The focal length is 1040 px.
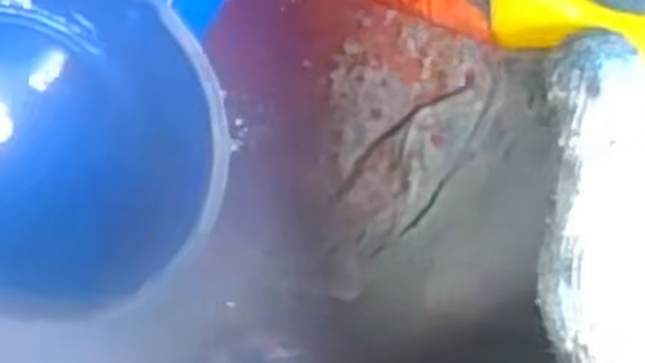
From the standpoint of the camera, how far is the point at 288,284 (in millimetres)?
712

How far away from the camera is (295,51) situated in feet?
2.339

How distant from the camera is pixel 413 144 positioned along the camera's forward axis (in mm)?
686

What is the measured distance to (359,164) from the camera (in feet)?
2.345

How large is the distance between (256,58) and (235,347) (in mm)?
288

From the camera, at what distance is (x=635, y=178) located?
0.270 meters

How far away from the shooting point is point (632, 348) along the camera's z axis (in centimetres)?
28.5

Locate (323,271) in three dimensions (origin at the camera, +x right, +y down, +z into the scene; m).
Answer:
(0.001, 0.061, 0.709)

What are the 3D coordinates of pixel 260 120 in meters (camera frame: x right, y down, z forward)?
(-0.043, -0.042, 0.719)

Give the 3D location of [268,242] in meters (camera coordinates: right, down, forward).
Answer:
(-0.037, 0.041, 0.715)

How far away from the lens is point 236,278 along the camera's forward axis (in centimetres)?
71.4

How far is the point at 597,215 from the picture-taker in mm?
271

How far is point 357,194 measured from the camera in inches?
27.27

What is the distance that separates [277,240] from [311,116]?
0.289 ft
